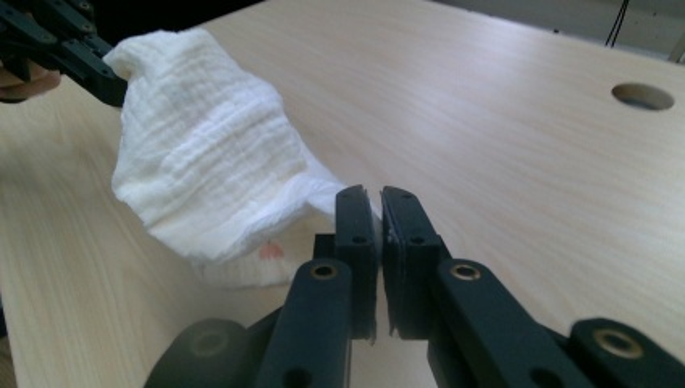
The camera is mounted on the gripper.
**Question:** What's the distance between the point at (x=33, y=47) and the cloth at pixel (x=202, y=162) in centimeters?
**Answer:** 15.3 centimeters

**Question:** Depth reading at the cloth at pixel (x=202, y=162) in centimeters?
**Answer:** 13.5 centimeters

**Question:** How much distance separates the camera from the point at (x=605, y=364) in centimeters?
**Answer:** 5.1 centimeters

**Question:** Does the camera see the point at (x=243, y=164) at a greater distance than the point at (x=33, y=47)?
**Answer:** nope

